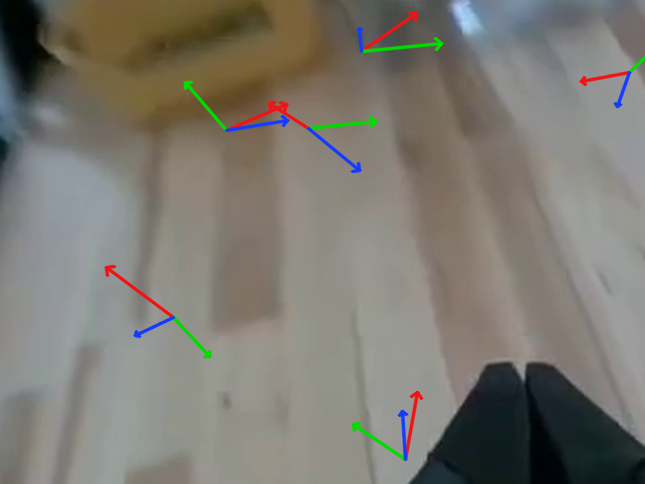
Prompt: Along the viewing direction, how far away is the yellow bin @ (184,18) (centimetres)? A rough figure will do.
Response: 69 cm

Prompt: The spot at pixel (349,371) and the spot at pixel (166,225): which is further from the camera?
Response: the spot at pixel (166,225)

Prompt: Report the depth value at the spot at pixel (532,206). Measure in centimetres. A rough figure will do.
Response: 41 cm

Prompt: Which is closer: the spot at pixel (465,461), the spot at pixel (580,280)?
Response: the spot at pixel (465,461)

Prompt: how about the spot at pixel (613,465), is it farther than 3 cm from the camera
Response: yes

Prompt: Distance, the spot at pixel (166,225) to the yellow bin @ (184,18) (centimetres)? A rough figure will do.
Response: 27 cm

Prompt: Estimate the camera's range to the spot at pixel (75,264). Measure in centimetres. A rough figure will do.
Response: 50 cm

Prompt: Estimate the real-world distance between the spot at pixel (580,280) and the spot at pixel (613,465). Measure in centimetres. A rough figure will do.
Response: 31 cm

